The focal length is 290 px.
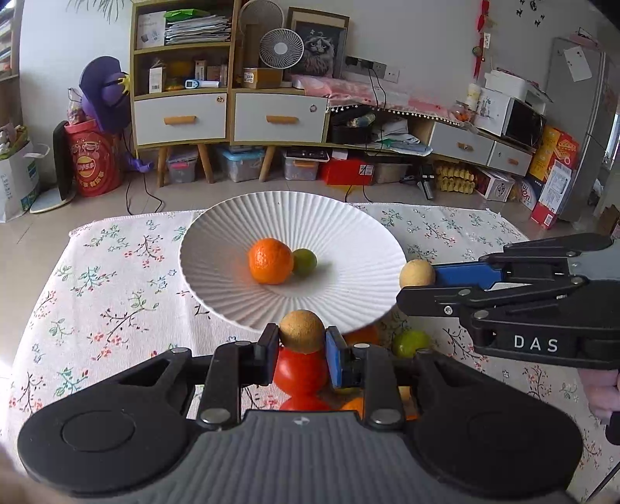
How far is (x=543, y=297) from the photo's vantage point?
0.092m

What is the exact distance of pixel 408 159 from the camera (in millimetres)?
1246

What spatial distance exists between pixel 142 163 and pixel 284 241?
3.299 feet

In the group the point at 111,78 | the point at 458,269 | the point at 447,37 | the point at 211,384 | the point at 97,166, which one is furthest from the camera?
the point at 447,37

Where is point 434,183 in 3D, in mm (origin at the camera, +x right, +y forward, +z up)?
(688, 1339, 424)

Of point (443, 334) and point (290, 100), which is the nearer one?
point (443, 334)

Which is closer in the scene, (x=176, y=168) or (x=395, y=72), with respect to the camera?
(x=176, y=168)

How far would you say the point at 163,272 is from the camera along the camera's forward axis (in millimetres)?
265

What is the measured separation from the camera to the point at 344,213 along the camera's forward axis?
31.9cm

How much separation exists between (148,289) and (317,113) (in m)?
0.984

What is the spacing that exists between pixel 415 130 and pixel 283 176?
676 millimetres

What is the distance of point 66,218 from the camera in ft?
2.767

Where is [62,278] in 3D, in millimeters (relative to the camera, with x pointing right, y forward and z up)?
(-261, 236, -15)

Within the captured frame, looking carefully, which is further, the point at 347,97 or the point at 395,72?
the point at 395,72

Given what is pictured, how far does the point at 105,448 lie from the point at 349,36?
4.849ft

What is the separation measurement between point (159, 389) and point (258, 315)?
13.6 centimetres

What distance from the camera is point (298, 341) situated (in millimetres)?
147

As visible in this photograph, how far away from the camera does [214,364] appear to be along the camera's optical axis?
0.293 feet

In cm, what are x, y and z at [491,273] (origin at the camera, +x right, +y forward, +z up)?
(11.3, 14.6, -0.5)

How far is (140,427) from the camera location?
0.156ft

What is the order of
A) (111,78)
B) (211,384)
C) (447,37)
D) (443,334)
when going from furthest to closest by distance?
(447,37)
(111,78)
(443,334)
(211,384)

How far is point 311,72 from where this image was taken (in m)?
1.083

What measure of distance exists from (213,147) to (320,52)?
641mm
